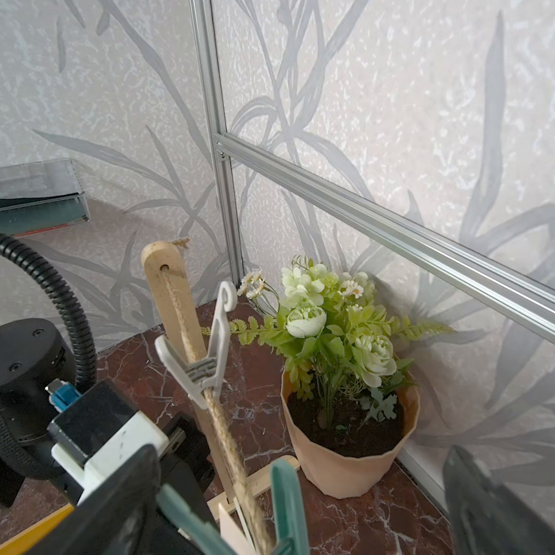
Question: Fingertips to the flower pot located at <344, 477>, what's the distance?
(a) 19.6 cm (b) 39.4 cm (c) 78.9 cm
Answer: b

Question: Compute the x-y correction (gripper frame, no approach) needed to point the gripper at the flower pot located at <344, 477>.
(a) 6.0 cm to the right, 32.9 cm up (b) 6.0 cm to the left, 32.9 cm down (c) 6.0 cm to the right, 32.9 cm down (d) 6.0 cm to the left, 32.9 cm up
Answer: c

